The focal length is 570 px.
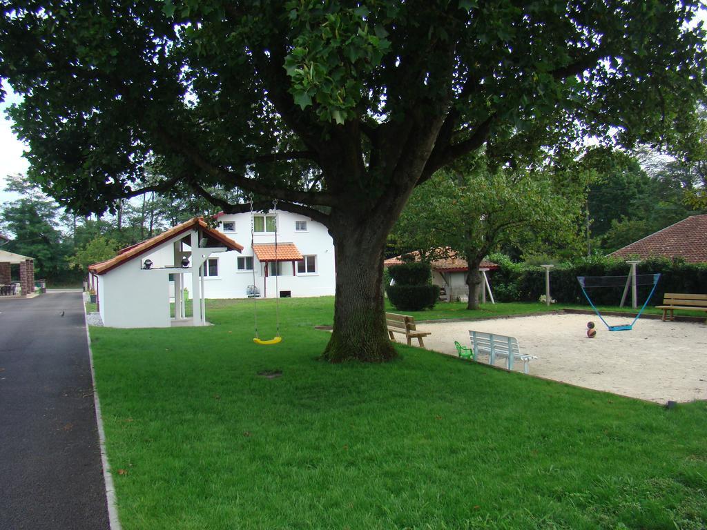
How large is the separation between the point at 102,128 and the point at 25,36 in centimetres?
165

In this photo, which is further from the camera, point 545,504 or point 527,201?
point 527,201

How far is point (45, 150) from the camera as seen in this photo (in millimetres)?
9836

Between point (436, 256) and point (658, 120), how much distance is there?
15.4 meters

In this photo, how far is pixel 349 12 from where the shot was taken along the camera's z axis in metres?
5.70

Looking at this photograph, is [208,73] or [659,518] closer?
[659,518]

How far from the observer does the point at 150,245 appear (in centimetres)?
1875

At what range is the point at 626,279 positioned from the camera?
23.8 metres

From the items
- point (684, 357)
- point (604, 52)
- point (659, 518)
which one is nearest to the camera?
point (659, 518)

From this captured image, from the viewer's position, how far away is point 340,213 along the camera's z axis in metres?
10.1

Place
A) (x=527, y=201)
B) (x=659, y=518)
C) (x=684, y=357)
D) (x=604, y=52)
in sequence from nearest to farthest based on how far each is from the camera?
(x=659, y=518), (x=604, y=52), (x=684, y=357), (x=527, y=201)

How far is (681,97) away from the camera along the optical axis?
999 centimetres

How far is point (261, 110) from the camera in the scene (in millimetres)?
11188

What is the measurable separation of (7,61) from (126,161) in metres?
2.59

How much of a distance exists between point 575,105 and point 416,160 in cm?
292

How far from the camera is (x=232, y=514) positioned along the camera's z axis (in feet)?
13.1

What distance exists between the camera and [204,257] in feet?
64.5

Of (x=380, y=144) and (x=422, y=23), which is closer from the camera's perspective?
(x=422, y=23)

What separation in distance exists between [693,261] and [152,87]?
24.2m

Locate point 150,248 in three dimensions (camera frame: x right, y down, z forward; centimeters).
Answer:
(-677, -56, 1889)

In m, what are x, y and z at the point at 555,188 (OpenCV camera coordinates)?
(6.18, -2.34, 17.36)

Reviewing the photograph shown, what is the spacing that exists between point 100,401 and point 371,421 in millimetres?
3832

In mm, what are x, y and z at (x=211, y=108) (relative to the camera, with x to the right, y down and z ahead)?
(-2492, -2759, 9961)
